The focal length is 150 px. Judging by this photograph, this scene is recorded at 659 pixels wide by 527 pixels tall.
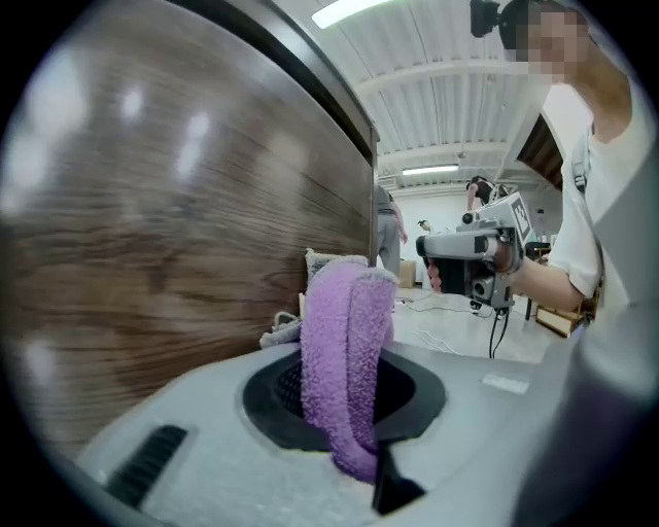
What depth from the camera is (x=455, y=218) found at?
3.44 m

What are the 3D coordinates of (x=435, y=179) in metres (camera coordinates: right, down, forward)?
(2.742, -2.176, 3.476)

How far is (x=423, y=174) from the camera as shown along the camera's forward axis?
3391 mm

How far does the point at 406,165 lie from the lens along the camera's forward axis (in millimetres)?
3053

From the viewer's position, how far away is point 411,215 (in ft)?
13.38

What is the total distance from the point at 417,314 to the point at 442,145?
311.2 centimetres

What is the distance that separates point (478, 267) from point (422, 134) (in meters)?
3.33

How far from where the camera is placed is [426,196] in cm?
379.5

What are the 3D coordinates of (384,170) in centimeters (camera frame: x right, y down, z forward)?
(129.7, -227.0, 350.0)

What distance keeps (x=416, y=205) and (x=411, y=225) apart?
0.61 metres

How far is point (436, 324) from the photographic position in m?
1.19

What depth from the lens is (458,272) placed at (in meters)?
0.17

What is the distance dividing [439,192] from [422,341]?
13.802 feet

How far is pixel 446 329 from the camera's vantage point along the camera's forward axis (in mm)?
1058

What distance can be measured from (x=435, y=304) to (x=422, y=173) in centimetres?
331.6

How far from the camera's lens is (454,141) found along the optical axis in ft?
6.69

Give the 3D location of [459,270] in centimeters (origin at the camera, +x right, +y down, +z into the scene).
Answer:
(16.4, 1.3, 16.9)
